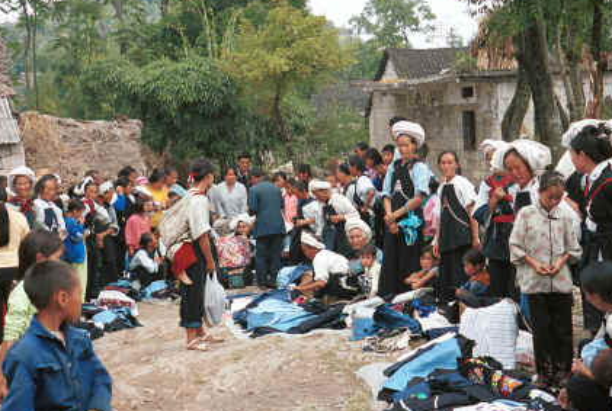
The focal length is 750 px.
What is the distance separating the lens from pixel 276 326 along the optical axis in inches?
309

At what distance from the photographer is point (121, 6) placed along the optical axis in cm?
3140

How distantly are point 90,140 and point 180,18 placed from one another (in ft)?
36.1

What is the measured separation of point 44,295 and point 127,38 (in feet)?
89.3

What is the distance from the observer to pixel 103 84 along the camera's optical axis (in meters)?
22.1

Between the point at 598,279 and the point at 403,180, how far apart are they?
11.3ft

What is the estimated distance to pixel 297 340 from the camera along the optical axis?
279 inches

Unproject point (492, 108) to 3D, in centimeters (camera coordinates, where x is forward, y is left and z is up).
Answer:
(2286, -560, 293)

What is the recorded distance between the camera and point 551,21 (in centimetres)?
1055

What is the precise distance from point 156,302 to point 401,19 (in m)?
40.6

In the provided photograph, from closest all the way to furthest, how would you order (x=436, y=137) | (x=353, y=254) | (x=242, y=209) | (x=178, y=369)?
1. (x=178, y=369)
2. (x=353, y=254)
3. (x=242, y=209)
4. (x=436, y=137)

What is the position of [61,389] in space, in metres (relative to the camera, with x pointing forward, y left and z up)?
(3.00, 0.99, -0.75)

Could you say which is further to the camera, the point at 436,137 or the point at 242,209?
the point at 436,137

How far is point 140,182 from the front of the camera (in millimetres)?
12547

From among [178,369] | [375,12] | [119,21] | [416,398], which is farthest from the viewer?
[375,12]

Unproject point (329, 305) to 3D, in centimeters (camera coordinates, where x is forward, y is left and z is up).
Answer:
(852, -26, -114)

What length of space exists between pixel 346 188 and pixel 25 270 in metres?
6.42

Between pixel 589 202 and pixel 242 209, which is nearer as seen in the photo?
pixel 589 202

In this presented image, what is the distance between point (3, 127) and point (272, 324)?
10681mm

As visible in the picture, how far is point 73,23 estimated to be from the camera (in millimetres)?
31247

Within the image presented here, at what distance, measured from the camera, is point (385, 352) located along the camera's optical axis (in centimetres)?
652

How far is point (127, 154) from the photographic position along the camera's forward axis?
1891 centimetres

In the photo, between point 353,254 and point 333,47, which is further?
point 333,47
